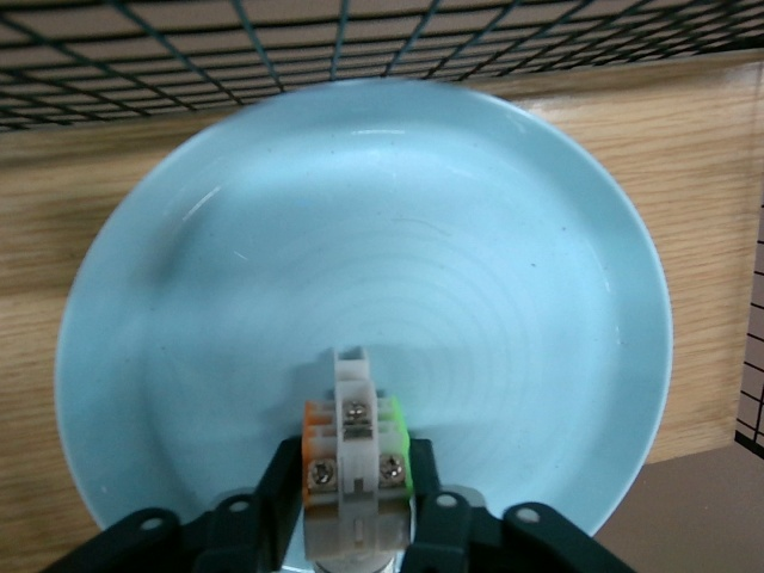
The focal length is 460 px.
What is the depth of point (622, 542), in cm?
42.1
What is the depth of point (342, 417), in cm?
12.6
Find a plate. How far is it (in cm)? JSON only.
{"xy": [478, 275], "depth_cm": 15.3}
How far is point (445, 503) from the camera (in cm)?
11.5
